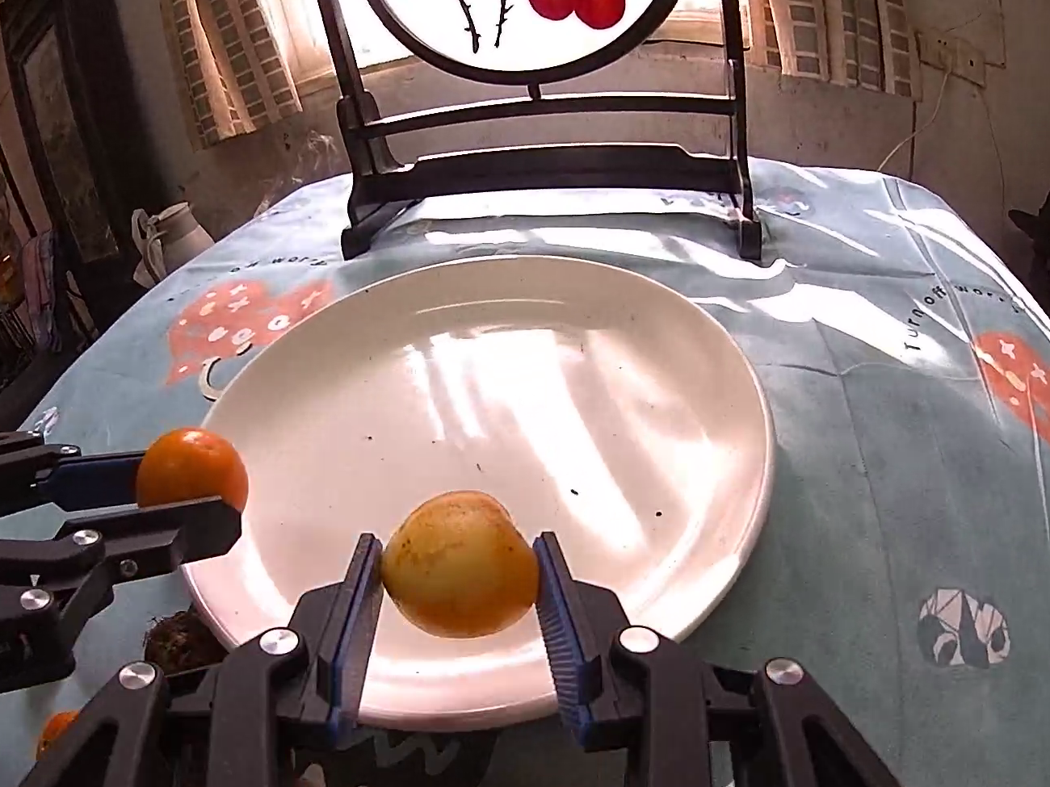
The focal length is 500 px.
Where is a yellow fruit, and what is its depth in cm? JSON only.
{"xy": [460, 571], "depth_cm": 10.2}
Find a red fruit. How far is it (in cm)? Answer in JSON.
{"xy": [604, 17], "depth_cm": 27.1}
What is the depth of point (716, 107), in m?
0.299
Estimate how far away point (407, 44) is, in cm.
36.0
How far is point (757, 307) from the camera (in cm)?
26.2
